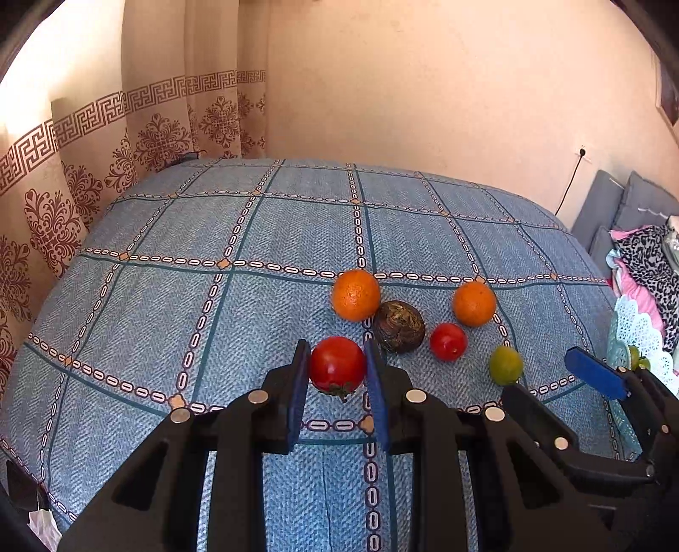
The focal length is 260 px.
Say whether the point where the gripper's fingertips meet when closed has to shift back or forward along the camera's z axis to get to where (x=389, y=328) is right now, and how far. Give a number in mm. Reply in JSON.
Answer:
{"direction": "forward", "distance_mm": 46}

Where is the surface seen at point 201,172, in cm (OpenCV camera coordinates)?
(-22.4, -17.8, 36.5)

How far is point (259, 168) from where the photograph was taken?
38.6 cm

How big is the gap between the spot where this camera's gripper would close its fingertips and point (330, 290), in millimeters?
92

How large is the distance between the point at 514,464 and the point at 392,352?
5.36 inches

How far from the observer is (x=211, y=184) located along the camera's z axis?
0.327 metres

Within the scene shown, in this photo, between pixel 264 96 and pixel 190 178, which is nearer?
pixel 190 178

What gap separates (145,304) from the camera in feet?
0.595

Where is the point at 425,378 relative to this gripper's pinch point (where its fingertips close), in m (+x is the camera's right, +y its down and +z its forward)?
(0.064, 0.036, 0.040)

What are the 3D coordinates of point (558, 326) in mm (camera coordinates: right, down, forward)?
(241, 51, 204)

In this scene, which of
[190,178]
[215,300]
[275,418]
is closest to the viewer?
[275,418]

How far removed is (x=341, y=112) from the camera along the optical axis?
2.843ft

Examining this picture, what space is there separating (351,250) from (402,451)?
206 millimetres

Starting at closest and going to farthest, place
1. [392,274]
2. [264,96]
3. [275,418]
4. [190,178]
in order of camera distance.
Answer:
1. [275,418]
2. [392,274]
3. [190,178]
4. [264,96]

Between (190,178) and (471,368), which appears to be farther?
(190,178)

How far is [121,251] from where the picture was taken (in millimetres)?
216

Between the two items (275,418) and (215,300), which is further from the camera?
(215,300)

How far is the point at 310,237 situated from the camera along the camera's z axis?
0.858 feet

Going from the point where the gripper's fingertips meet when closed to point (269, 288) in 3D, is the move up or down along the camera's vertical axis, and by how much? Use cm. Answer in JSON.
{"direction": "up", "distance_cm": 2.8}

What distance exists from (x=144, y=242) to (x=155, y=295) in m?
0.088

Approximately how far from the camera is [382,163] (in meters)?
1.006

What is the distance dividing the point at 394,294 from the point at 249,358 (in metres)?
0.129

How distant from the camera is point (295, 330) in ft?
0.617

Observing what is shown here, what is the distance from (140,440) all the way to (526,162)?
4.710 ft

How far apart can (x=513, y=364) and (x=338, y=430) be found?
134 mm

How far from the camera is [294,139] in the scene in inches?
37.50

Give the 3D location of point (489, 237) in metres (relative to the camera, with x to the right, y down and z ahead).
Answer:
(0.203, -0.056, 0.300)
